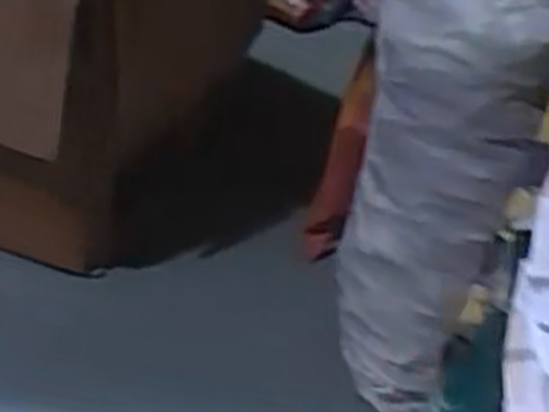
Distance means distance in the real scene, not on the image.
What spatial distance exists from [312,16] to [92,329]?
3.815 ft

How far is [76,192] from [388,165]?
1.866 feet

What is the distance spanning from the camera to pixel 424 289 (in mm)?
1417

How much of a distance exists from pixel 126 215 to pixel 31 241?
0.587 ft

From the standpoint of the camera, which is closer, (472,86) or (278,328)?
(472,86)

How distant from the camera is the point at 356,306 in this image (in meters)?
1.50

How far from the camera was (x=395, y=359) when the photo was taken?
1482 millimetres

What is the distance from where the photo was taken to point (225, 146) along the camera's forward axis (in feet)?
6.61

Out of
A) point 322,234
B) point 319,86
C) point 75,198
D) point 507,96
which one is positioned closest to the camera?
point 507,96

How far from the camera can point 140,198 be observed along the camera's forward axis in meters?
1.85

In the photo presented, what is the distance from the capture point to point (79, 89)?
5.068ft

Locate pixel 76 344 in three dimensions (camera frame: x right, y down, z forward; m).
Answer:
(-0.342, 0.240, 1.748)

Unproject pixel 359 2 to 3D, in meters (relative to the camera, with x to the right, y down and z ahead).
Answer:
(0.221, -0.537, 2.664)

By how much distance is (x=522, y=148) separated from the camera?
1225 mm

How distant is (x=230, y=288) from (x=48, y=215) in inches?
13.57

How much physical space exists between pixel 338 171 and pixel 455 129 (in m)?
0.54

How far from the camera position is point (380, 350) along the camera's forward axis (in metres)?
1.49

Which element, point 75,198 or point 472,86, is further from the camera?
point 75,198

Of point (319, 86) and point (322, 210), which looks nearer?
point (322, 210)

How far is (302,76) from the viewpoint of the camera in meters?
2.37

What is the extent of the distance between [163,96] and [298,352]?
21.96 inches

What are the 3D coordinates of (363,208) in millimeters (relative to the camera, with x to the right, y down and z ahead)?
(123, 2, 1427)

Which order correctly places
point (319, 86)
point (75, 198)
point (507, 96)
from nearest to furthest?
point (507, 96)
point (75, 198)
point (319, 86)
